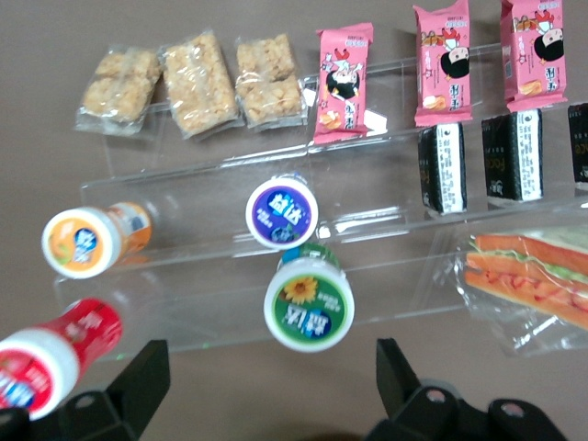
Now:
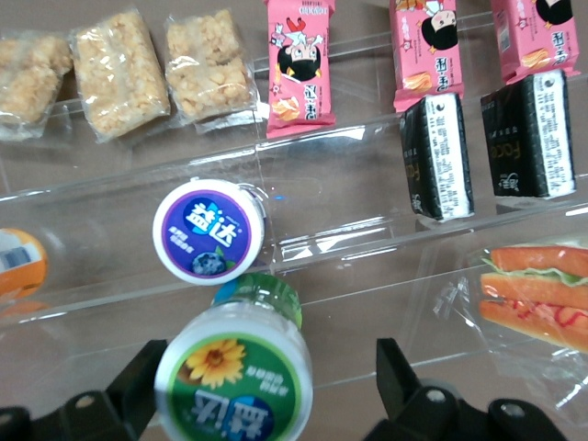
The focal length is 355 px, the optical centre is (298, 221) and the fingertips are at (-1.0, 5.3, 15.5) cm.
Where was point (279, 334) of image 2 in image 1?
[337, 276]
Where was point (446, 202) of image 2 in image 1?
[447, 201]
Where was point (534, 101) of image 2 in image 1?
[516, 131]
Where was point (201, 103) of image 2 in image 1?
[264, 112]
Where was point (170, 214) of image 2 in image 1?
[258, 201]
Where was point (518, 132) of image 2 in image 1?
[504, 152]
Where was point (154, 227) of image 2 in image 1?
[247, 209]
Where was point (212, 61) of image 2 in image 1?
[272, 76]
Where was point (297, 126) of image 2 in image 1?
[337, 133]
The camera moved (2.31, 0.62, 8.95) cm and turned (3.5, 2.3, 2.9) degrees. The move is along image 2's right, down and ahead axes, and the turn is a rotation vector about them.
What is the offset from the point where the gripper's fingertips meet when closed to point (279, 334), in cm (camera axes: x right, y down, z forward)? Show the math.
In image 1: (337, 276)
Lens distortion: small
Without the rotation = (337, 276) rotated by (-3.5, -2.3, -2.9) degrees = (326, 296)
Parallax in x = 326 - 279 = 47 px
Pixels from centre = 326 - 298 = 28 px
Depth = (focal length * move right - pixels from centre * move ahead) / parallax = (355 * 2.31 - 28 * 8.95) / 47 = (820.05 - 250.6) / 47 = 569.45 / 47 = 12.1 cm
Right of the camera = (x - centre x) * depth / focal length = (279 - 298) * 12.1 / 355 = -0.6 cm
Down from the camera = (y - centre y) * depth / focal length = (334 - 221) * 12.1 / 355 = 3.9 cm
Offset = (right, down, depth) - fingertips = (-0.6, 3.9, 12.1) - (-1.0, 5.3, 15.5) = (0.4, -1.4, -3.4) cm
Would closing now pinch that exact spot? no
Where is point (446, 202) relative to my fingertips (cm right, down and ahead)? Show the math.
In image 1: (447, 201)
Lens distortion: small, but there's too little parallax to triangulate reliably
Depth: about 20.8 cm
Right of the camera = (x - centre x) * depth / focal length = (446 - 298) * 20.8 / 355 = 8.7 cm
Down from the camera = (y - centre y) * depth / focal length = (202 - 221) * 20.8 / 355 = -1.1 cm
Offset = (right, down, depth) - fingertips = (8.7, -1.1, 20.8) - (-1.0, 5.3, 15.5) = (9.7, -6.4, 5.3) cm
Would closing now pinch that exact spot? no
